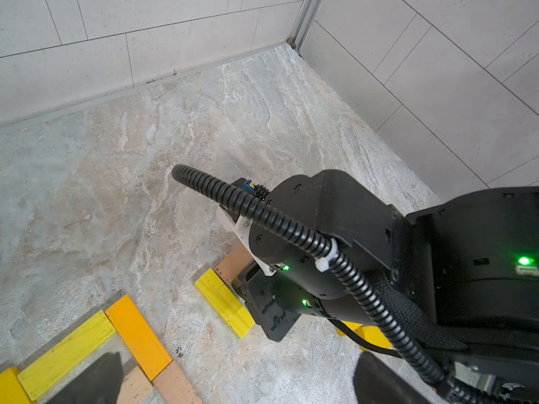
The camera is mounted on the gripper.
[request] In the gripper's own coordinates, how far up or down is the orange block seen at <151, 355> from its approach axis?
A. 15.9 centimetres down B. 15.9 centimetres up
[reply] A. 15.9 centimetres down
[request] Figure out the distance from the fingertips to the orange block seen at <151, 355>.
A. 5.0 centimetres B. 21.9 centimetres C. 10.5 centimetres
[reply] B. 21.9 centimetres
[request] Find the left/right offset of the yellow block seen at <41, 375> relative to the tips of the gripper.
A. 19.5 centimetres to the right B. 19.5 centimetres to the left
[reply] B. 19.5 centimetres to the left
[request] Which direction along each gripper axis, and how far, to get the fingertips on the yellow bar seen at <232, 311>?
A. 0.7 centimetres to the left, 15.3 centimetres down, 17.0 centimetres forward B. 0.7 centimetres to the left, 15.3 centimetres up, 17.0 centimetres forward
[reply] A. 0.7 centimetres to the left, 15.3 centimetres down, 17.0 centimetres forward
